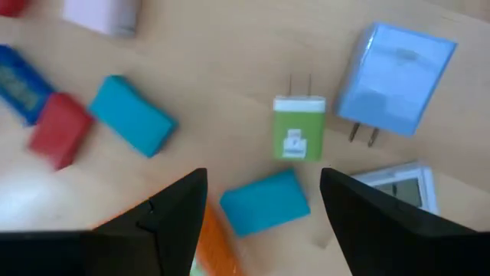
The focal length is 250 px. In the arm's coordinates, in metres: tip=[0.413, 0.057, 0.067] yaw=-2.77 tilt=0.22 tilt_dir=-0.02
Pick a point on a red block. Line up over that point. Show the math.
Red block: pixel (58, 131)
Where the gripper would land: (277, 144)
Error right in the picture ≈ -0.182 m
Error up in the picture ≈ -0.005 m (measured in the arm's xy plane; from this camera angle, the point appears above the landing spot)
Picture right, in the arm's axes = (cos(yaw), sin(yaw)) = (cos(-2.77), sin(-2.77)) = (-0.932, -0.363)
Picture up, in the arm's axes = (-sin(yaw), cos(yaw)) = (0.363, -0.932)
Move = error right * picture right + error up * picture up = -0.182 * (-0.932, -0.363) + (-0.005) * (0.363, -0.932) = (0.168, 0.071) m
Goal = tip + move = (0.413, 0.057) + (0.168, 0.071) = (0.581, 0.128) m
Distance to move = sqrt(0.168^2 + 0.071^2) = 0.182 m
Lined up already (within 0.02 m)? 0.182 >= 0.02, so no
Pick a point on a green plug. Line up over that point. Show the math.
Green plug: pixel (298, 126)
Where the gripper would land: (277, 144)
Error right in the picture ≈ 0.013 m
Error up in the picture ≈ 0.013 m
Picture right, in the arm's axes = (cos(yaw), sin(yaw)) = (cos(-2.77), sin(-2.77)) = (-0.932, -0.363)
Picture up, in the arm's axes = (-sin(yaw), cos(yaw)) = (0.363, -0.932)
Move = error right * picture right + error up * picture up = 0.013 * (-0.932, -0.363) + 0.013 * (0.363, -0.932) = (-0.007, -0.017) m
Goal = tip + move = (0.413, 0.057) + (-0.007, -0.017) = (0.406, 0.040) m
Distance to move = sqrt((-0.007)^2 + (-0.017)^2) = 0.018 m
Lined up already (within 0.02 m)? 0.018 < 0.02, so yes
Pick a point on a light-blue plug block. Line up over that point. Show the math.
Light-blue plug block: pixel (394, 77)
Where the gripper would land: (277, 144)
Error right in the picture ≈ 0.065 m
Error up in the picture ≈ 0.042 m
Picture right, in the arm's axes = (cos(yaw), sin(yaw)) = (cos(-2.77), sin(-2.77)) = (-0.932, -0.363)
Picture up, in the arm's axes = (-sin(yaw), cos(yaw)) = (0.363, -0.932)
Move = error right * picture right + error up * picture up = 0.065 * (-0.932, -0.363) + 0.042 * (0.363, -0.932) = (-0.045, -0.063) m
Goal = tip + move = (0.413, 0.057) + (-0.045, -0.063) = (0.368, -0.006) m
Distance to move = sqrt((-0.045)^2 + (-0.063)^2) = 0.077 m
Lined up already (within 0.02 m)? 0.077 >= 0.02, so no
